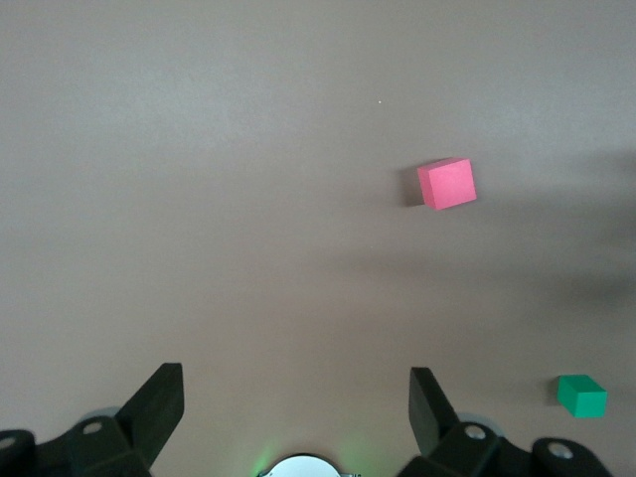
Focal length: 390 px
Give the distance from the end effector fingertips to the red cube seen at (x=445, y=184).
A: 33.1 in
B: 17.6 in
Answer:
B
